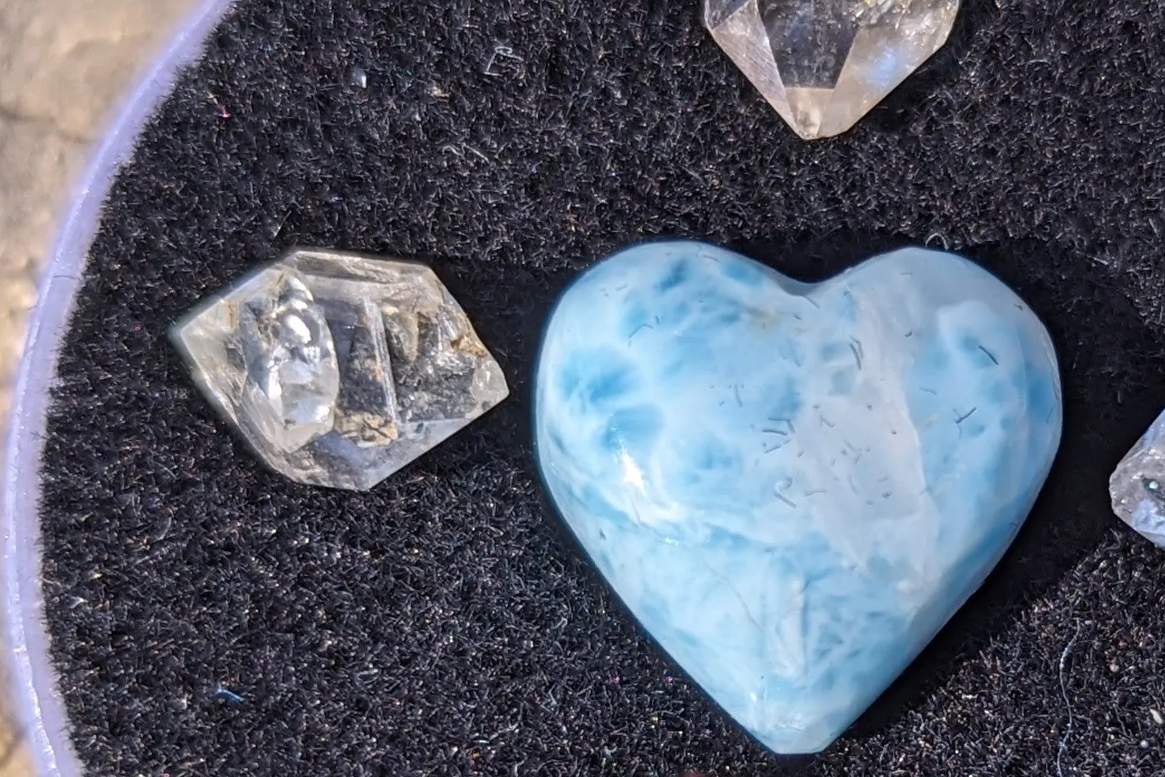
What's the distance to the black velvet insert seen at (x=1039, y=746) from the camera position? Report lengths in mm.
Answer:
79
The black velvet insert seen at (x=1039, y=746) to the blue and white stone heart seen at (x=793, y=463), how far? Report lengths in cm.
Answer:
1.1
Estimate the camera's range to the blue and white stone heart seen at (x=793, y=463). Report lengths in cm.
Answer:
7.5
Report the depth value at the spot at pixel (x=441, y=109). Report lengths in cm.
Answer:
7.9
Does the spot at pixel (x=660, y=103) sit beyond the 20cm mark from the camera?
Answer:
no
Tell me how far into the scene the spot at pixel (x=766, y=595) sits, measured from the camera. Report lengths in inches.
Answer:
3.0
